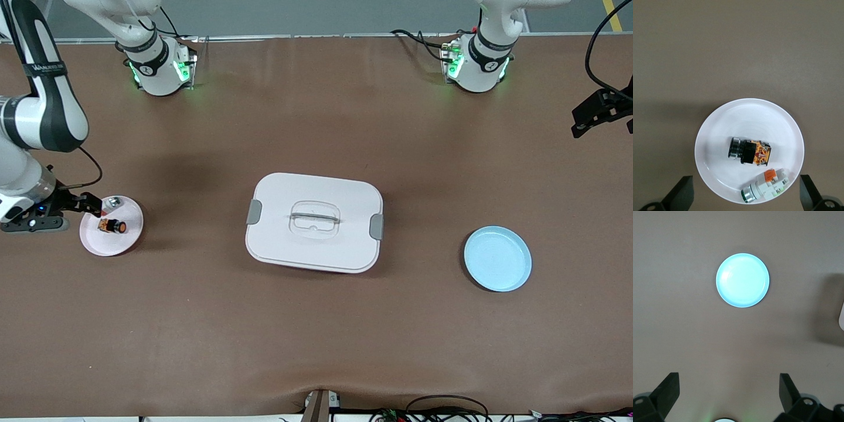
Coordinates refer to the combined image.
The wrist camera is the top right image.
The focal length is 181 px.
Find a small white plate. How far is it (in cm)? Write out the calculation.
Pixel: (748, 117)
Edges: (694, 151), (804, 151)
Span in the image = 804 − 694 = 110 px
Physical span ≈ 18.7 cm
Distance from the camera = focal length × physical span ÷ span in the image = 181 × 18.7 ÷ 110 = 30.8 cm
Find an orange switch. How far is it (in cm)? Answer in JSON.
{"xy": [750, 151], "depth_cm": 28.9}
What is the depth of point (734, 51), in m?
0.301
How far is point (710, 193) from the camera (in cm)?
32.7
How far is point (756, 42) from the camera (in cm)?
30.2
